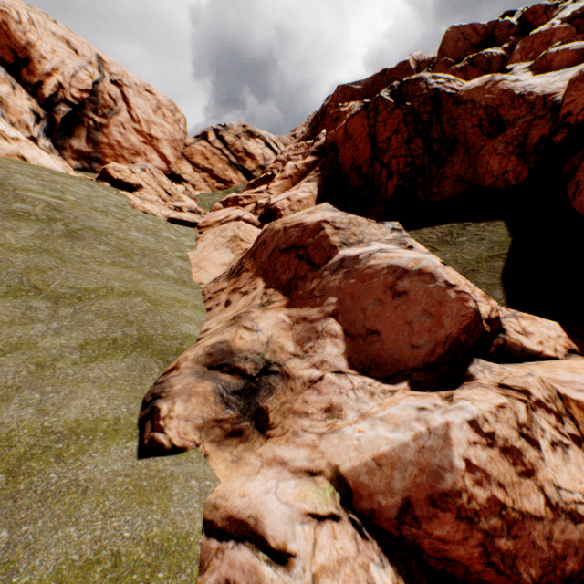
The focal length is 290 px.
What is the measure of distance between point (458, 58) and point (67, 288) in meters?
66.0

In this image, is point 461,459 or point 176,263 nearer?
point 461,459

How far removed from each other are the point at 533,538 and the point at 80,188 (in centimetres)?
2719

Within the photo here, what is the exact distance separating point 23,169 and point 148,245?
1108 centimetres

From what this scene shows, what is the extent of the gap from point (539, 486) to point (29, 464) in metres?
10.2

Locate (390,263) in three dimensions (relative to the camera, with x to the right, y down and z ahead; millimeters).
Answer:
(3058, -896, 9102)

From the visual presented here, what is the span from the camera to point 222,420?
26.0 ft

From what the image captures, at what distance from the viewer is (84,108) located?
1394 inches

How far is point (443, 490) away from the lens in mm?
5359

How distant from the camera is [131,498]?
5785 millimetres

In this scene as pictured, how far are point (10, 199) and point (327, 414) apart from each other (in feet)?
60.6

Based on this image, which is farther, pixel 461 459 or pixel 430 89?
pixel 430 89

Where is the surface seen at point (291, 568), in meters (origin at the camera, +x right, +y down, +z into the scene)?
(-0.01, 4.57, 4.82)

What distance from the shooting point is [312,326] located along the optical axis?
9430 millimetres

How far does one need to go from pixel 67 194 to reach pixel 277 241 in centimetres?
1423

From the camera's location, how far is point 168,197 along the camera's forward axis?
32.4 meters

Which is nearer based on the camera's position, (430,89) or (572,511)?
(572,511)

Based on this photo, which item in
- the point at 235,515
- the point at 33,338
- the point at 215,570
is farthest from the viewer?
the point at 33,338

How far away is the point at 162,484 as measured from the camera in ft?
20.4

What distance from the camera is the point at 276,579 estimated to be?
186 inches

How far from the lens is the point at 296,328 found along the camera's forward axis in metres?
9.79

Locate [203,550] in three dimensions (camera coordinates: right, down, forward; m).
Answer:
(-1.67, 4.86, 5.48)

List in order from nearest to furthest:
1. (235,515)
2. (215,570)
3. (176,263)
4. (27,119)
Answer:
(215,570)
(235,515)
(176,263)
(27,119)
